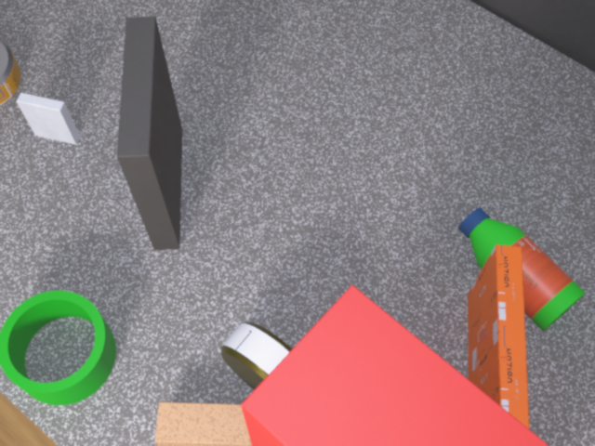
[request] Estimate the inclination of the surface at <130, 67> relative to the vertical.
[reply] 90 degrees.
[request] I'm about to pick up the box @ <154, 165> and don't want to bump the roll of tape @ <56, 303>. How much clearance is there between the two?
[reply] 84 millimetres.
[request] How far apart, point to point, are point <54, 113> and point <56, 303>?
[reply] 197 millimetres.
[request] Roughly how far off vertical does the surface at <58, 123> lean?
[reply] 0 degrees.
